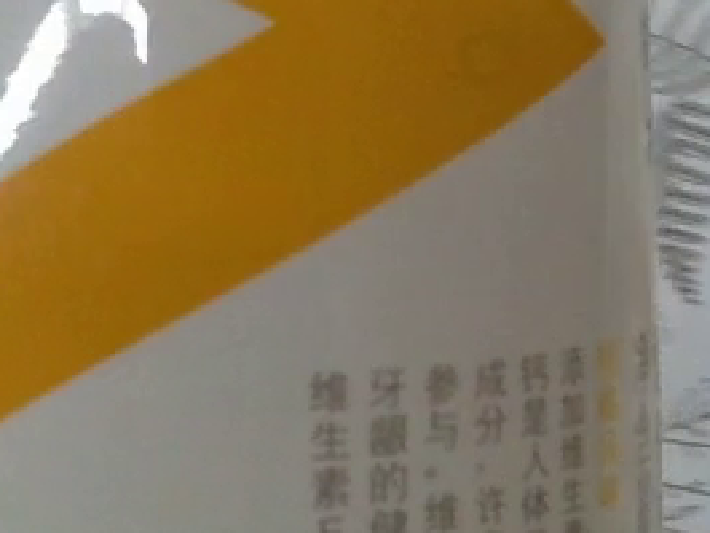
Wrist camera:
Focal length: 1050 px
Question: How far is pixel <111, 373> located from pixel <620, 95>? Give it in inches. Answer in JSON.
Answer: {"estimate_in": 1.3}

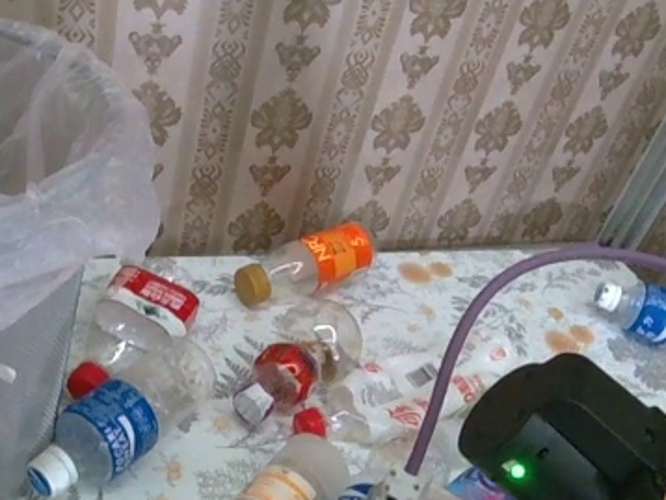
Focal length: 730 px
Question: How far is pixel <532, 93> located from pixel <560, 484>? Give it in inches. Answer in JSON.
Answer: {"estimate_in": 24.9}

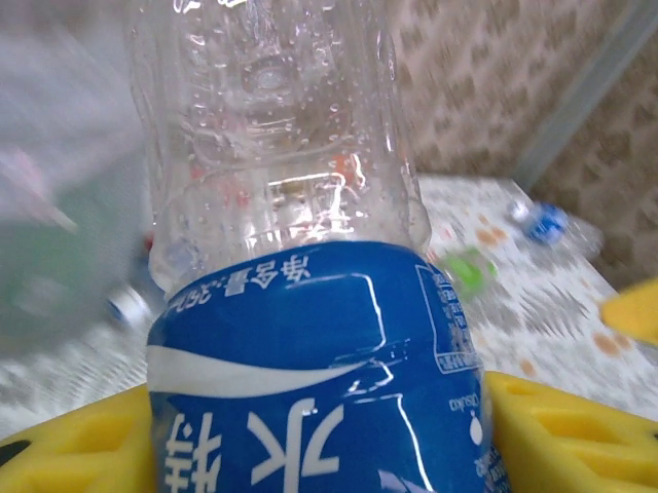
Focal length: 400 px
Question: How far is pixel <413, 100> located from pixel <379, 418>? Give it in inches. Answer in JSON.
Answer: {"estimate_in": 27.5}

